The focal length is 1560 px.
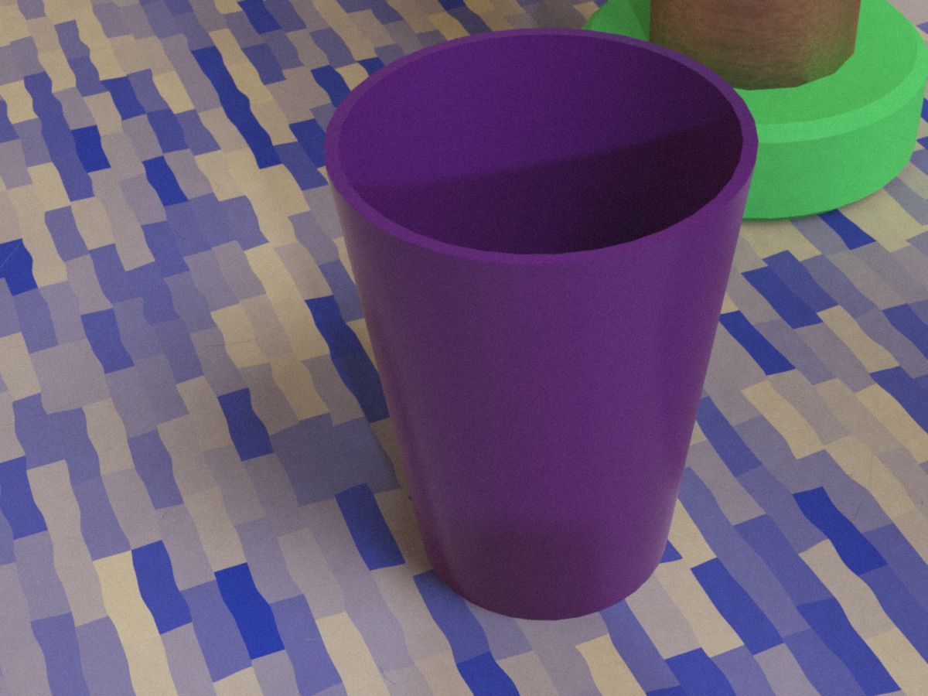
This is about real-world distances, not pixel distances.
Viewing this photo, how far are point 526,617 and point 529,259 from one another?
0.373 ft

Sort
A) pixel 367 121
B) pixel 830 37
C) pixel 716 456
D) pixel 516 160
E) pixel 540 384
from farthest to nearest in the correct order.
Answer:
1. pixel 830 37
2. pixel 716 456
3. pixel 516 160
4. pixel 367 121
5. pixel 540 384

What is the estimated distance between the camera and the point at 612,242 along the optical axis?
368mm

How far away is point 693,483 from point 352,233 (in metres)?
0.134

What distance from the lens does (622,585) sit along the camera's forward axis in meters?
0.363

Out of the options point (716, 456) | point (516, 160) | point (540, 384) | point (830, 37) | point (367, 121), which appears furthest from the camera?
point (830, 37)

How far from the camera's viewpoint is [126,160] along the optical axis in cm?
52.2

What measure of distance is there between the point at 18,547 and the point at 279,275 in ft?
0.398

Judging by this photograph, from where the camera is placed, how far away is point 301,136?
20.82 inches

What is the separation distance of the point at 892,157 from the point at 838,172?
24mm

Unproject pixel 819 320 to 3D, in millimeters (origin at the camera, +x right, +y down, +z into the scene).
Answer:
(101, -8, 443)

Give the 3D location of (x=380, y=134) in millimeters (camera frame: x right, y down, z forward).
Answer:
(-18, -46, 337)

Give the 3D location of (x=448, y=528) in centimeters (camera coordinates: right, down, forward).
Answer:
(-0.4, 4.1, 35.2)

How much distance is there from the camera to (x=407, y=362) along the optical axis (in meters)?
0.317

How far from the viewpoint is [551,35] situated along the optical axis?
345 millimetres

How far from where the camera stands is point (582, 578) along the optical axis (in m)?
0.353

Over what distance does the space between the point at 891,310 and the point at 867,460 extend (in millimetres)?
63

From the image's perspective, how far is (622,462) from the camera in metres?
0.327

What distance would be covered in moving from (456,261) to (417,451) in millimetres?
68

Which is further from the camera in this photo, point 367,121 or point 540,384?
point 367,121

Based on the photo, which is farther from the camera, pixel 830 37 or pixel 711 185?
pixel 830 37

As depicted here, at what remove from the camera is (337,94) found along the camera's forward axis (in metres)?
0.549

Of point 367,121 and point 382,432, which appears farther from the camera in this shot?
point 382,432
